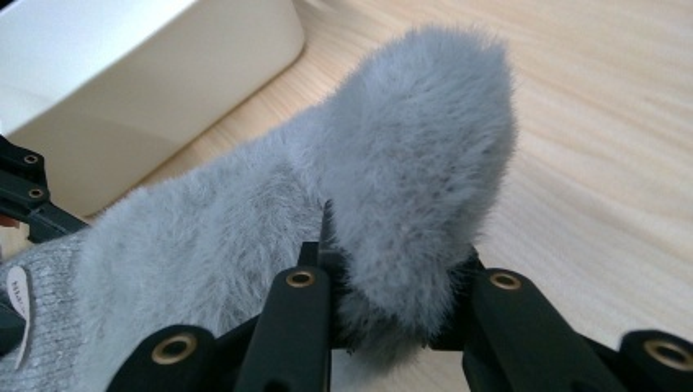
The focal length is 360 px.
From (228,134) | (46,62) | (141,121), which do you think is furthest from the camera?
(46,62)

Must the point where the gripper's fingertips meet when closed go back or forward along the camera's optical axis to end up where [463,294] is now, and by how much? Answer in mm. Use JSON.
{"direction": "back", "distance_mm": 38}

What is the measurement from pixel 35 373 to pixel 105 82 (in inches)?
6.66

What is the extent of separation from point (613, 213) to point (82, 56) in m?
0.485

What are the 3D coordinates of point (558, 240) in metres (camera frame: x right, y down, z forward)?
(0.112, 0.024, 0.187)

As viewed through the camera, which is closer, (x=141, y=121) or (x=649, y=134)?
(x=649, y=134)

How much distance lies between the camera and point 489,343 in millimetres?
58

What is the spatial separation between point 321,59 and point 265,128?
0.080 meters

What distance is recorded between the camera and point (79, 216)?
0.947 ft

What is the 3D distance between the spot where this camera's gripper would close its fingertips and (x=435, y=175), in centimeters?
4.4

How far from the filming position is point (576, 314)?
170 millimetres

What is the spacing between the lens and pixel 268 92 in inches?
12.29

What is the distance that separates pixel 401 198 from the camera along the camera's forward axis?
73 mm

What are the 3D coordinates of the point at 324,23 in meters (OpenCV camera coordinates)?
(-0.020, -0.163, 0.335)

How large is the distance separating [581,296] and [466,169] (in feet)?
0.483

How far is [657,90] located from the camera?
0.209 m

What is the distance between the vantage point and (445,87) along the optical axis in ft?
0.247

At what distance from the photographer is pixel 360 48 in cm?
30.4

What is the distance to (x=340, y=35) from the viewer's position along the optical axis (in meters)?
0.319

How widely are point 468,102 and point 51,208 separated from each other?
0.627 ft

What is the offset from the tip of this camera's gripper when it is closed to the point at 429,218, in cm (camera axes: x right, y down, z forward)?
(0.8, -0.2, -4.1)

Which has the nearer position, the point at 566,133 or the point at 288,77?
the point at 566,133

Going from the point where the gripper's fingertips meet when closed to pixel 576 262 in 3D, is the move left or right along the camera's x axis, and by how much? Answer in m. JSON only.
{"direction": "right", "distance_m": 0.109}

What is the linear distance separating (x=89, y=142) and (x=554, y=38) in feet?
1.105

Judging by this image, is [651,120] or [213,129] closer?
[651,120]

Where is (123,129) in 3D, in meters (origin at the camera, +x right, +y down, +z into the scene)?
(-0.162, -0.048, 0.258)

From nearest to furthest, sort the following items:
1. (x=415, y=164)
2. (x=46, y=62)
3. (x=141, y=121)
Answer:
(x=415, y=164)
(x=141, y=121)
(x=46, y=62)
